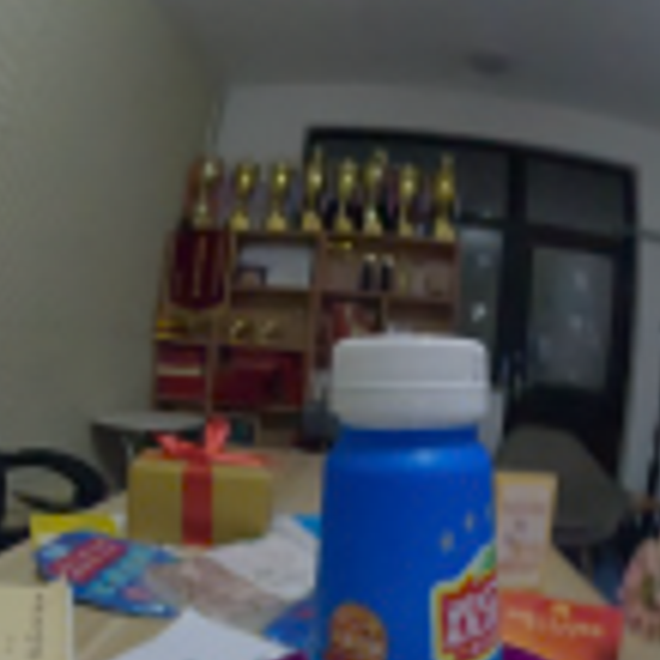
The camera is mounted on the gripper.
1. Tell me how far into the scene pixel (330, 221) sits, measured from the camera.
330 centimeters
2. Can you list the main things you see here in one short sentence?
There is a blue bottle with a white lid, a gift box with a red ribbon, papers and packets, shelves topped with gold trophies, and a dark-framed door.
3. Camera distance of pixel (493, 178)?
337 centimeters
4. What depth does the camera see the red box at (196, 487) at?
63 centimeters
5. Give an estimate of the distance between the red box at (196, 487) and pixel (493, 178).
325 centimeters
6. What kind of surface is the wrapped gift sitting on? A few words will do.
A cluttered light wooden table
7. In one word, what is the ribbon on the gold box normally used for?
Decoration
